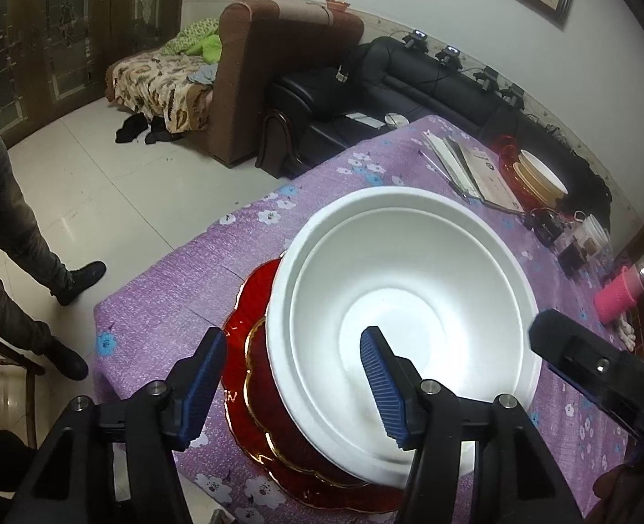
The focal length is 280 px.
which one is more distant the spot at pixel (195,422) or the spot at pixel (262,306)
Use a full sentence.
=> Of the spot at pixel (195,422) and the spot at pixel (262,306), the one farther from the camera is the spot at pixel (262,306).
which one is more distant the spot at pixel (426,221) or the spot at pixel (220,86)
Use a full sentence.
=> Of the spot at pixel (426,221) and the spot at pixel (220,86), the one farther from the camera is the spot at pixel (220,86).
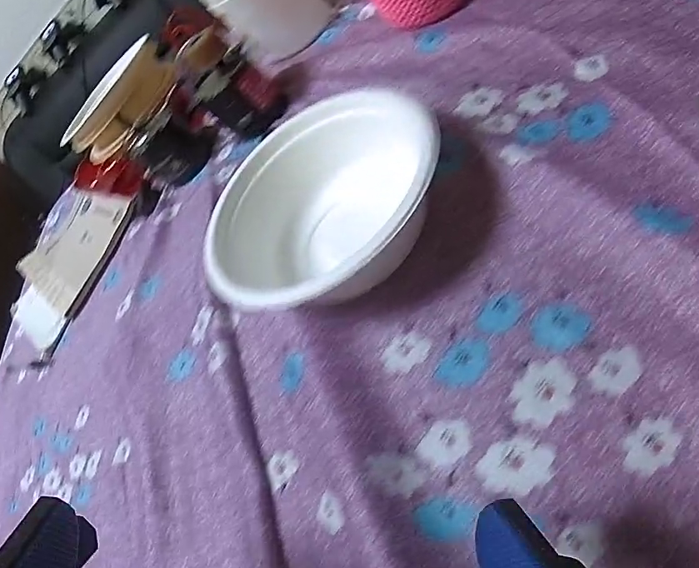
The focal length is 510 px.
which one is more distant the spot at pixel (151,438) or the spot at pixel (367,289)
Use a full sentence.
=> Of the spot at pixel (151,438) and the spot at pixel (367,289), the one farther from the camera is the spot at pixel (151,438).
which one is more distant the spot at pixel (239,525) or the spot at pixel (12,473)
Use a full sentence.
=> Of the spot at pixel (239,525) and the spot at pixel (12,473), the one farther from the camera is the spot at pixel (12,473).
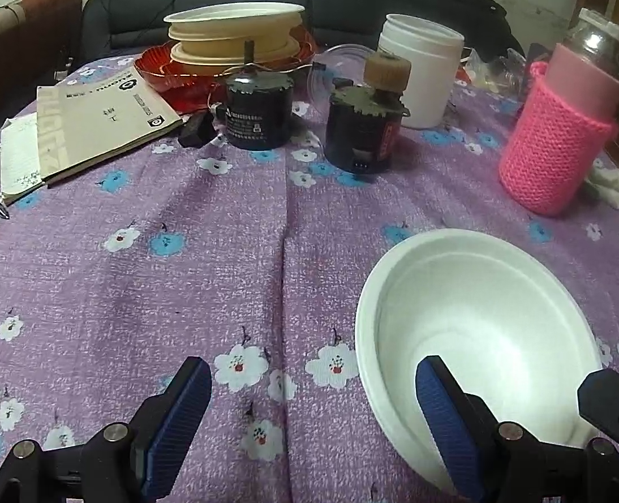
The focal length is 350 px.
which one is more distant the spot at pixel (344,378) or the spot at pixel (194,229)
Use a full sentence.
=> Of the spot at pixel (344,378) and the spot at pixel (194,229), the one farther from the camera is the spot at pixel (194,229).
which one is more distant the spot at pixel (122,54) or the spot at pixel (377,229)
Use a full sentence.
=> Of the spot at pixel (122,54) and the spot at pixel (377,229), the one farther from the camera is the spot at pixel (122,54).
